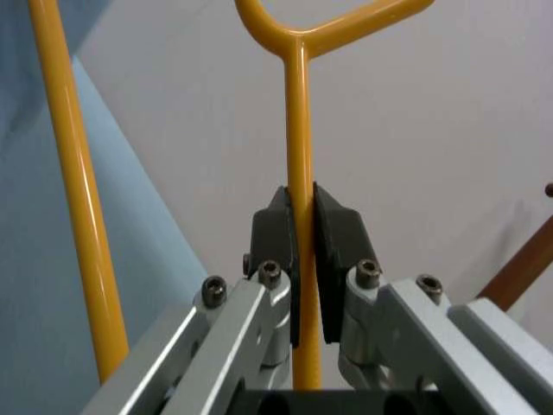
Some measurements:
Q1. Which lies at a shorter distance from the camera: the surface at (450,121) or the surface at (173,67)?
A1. The surface at (173,67)

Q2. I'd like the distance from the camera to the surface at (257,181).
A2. ~55.4 cm

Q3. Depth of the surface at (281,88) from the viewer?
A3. ~55.4 cm

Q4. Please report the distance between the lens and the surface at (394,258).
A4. ~62.8 cm

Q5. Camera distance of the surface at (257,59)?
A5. ~54.4 cm

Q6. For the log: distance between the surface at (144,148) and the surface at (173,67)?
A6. ~12.2 cm

